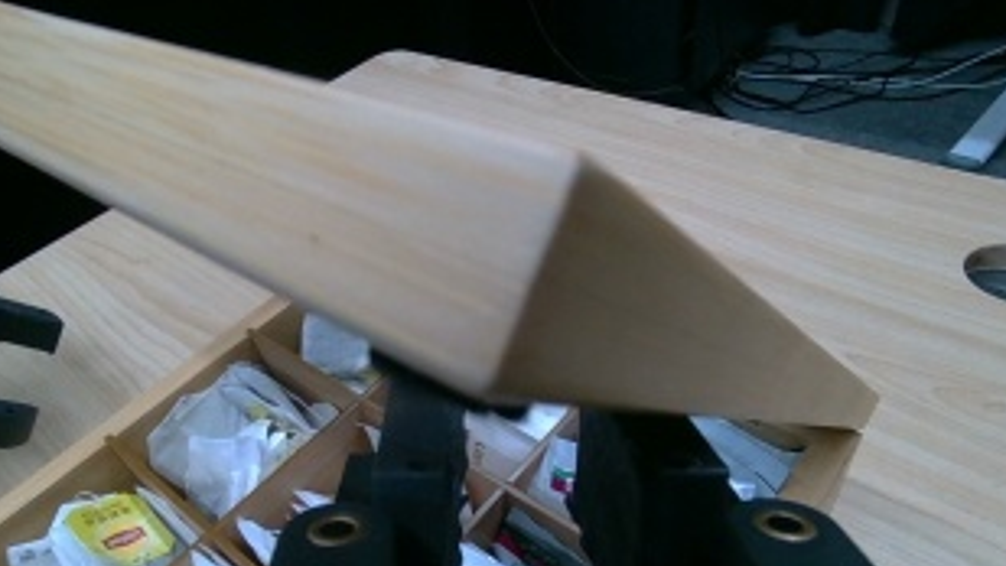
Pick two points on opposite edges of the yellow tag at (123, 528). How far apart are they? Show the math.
Physical size ≈ 2.4 cm
Edges: (99, 553), (147, 504)
Apparent size = √((147 − 99)² + (553 − 504)²) = 69 px
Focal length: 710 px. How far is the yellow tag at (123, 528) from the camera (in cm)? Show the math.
Depth = focal length × physical size / apparent size = 710 × 2.4 / 69 = 24.7 cm
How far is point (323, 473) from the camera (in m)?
0.252
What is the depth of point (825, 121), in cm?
166.8
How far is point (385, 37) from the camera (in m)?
1.367
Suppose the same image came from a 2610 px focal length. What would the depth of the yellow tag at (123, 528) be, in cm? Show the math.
Depth = focal length × physical size / apparent size = 2610 × 2.4 / 69 = 90.8 cm
